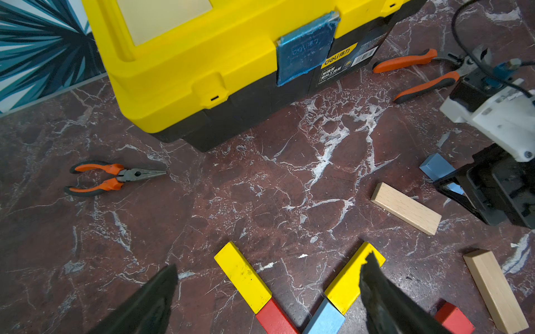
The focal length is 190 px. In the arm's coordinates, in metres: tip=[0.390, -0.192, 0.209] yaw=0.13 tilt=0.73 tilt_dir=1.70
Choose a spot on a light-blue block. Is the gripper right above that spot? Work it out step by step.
Light-blue block: at (327, 320)
Going straight down, the gripper lands at: (268, 237)
Gap right in the image ≈ 0.076 m
Gap up in the image ≈ -0.095 m
Image right, in the arm's axes = (cos(yaw), sin(yaw)) = (cos(0.13), sin(0.13)) = (0.992, 0.130)
Image up, in the arm's axes = (-sin(yaw), cos(yaw)) = (-0.130, 0.992)
Move = gap right × image right + gap up × image up = 0.076 × (0.992, 0.130) + (-0.095) × (-0.130, 0.992) = (0.088, -0.084) m
Target = tip + move = (0.390, -0.192) + (0.088, -0.084) = (0.478, -0.276) m
Length of the move = √(0.088² + (-0.084)²) = 0.122 m
Lined up (within 0.02 m)? 0.122 ≥ 0.02, so no
